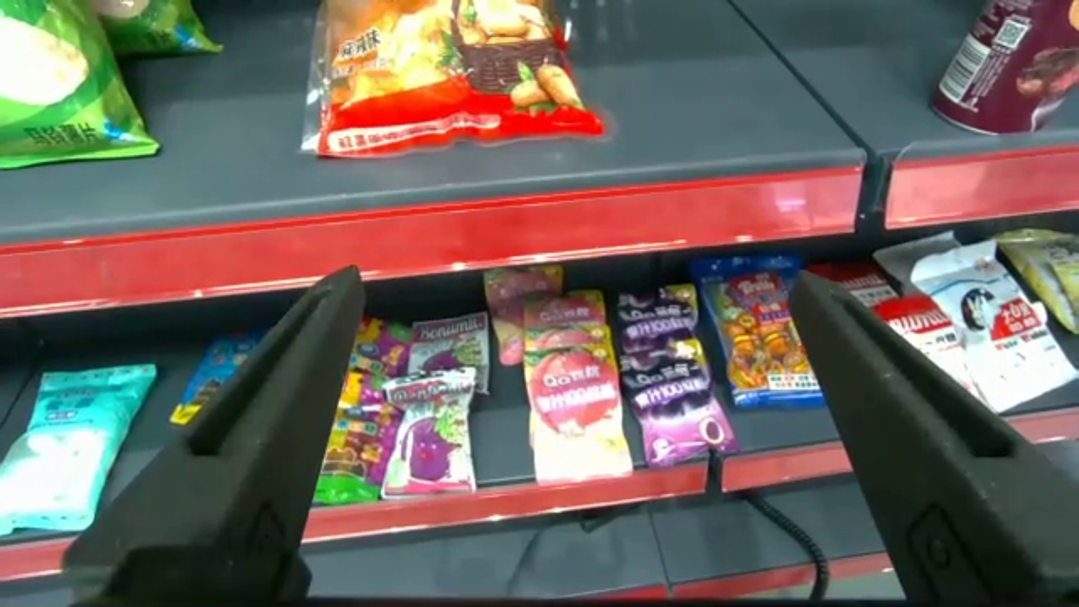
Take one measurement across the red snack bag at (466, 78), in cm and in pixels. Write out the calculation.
Physical span ≈ 14.9 cm
Edges: (326, 78), (570, 78)
Apparent span = 570 − 326 = 244 px
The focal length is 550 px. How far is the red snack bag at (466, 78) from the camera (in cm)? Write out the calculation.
Distance = focal length × physical span ÷ apparent span = 550 × 14.9 ÷ 244 = 33.6 cm
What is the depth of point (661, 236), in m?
0.323
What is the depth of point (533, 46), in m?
0.320
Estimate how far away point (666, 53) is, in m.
0.421
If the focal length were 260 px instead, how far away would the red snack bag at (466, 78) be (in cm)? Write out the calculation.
Distance = focal length × physical span ÷ apparent span = 260 × 14.9 ÷ 244 = 15.9 cm
